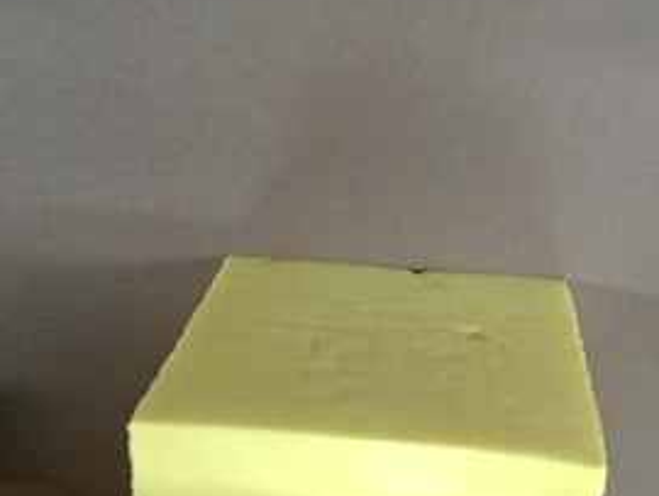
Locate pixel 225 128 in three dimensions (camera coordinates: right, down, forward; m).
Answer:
(-0.017, -0.021, 0.164)

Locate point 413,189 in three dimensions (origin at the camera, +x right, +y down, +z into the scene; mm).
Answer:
(15, -10, 165)

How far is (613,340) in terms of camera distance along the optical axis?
6.83 inches

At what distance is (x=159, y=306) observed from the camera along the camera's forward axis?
0.18 meters

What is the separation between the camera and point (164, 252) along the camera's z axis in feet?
0.58

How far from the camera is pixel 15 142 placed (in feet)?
0.56

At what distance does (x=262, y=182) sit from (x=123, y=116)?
0.03 meters

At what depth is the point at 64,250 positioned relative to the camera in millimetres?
178

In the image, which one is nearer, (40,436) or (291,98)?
(291,98)

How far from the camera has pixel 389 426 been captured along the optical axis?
12.0 centimetres

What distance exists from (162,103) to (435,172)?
48 mm

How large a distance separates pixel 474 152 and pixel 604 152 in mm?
22

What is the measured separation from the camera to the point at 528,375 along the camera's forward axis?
0.442 ft

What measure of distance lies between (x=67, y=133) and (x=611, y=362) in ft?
0.35

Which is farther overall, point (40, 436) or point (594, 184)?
point (40, 436)

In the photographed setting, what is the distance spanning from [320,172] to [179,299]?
3.7cm

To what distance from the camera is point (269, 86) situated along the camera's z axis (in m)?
0.16

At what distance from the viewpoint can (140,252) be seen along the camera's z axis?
17.6cm

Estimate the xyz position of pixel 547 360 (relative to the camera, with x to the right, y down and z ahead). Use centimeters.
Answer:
(3.3, 1.7, 13.9)

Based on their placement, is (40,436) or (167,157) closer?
(167,157)

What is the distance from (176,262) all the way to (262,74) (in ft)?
0.13
